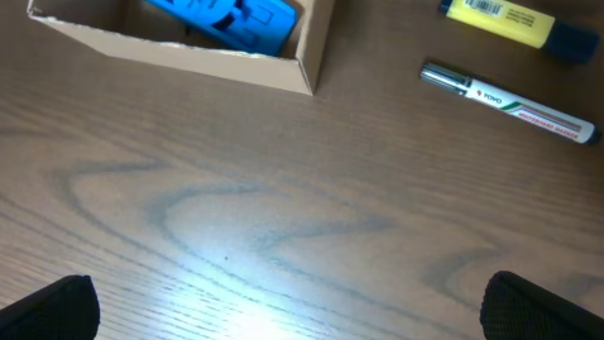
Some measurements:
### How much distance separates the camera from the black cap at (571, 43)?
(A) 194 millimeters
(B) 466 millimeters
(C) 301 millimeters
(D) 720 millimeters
C

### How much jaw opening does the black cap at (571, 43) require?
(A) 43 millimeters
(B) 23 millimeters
B

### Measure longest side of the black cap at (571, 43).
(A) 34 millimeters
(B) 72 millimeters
A

